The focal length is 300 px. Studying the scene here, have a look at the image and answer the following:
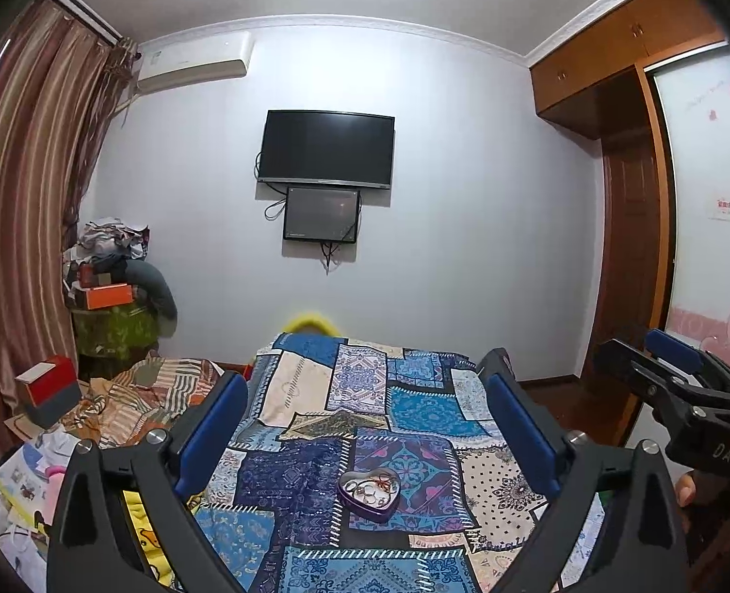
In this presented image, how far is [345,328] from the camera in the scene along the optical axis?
1683 millimetres

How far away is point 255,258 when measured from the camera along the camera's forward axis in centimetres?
156.2

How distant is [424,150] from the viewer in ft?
5.053

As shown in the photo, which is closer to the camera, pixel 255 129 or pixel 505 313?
pixel 255 129

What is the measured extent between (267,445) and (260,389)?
23.5cm

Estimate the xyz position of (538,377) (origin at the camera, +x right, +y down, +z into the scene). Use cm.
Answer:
(129.6, 61.2, 190.4)

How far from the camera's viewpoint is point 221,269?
155.1cm

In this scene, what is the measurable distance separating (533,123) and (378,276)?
1537 mm

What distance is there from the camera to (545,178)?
1636 millimetres

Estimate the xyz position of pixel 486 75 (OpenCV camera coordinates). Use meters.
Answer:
(0.817, -1.480, 1.474)

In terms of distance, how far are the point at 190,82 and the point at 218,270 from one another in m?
1.301

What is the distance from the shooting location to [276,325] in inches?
64.56

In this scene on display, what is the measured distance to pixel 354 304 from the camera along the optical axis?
5.452ft

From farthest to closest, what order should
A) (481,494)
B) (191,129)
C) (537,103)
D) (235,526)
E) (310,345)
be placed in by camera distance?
(537,103) > (191,129) > (310,345) > (481,494) > (235,526)

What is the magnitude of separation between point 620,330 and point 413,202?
5.218 ft

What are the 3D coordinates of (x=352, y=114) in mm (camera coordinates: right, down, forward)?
(-71, -989, 1404)

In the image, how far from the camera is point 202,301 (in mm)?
1566

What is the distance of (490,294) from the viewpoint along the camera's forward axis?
173.0cm

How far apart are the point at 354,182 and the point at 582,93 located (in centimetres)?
151.4

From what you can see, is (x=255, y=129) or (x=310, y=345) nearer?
(x=310, y=345)

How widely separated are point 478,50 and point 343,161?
134.4cm

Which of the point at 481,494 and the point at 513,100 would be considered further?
the point at 513,100

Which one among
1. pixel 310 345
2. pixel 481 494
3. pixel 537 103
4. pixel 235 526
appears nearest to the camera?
pixel 235 526
